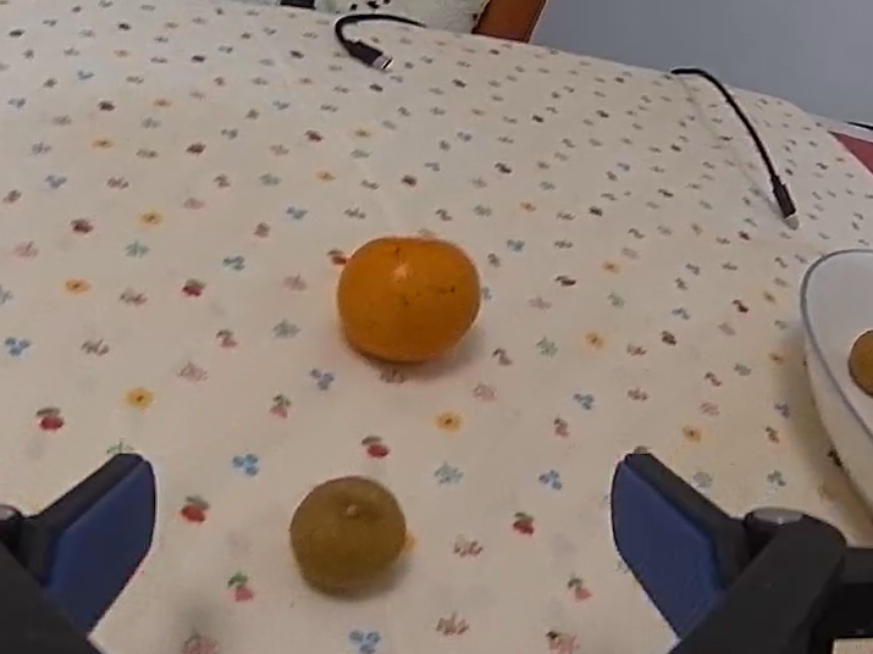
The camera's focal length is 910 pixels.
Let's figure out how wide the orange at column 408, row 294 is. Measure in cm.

4.3

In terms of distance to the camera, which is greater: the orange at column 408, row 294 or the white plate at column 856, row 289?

white plate

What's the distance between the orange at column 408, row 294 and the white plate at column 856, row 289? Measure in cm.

21.3

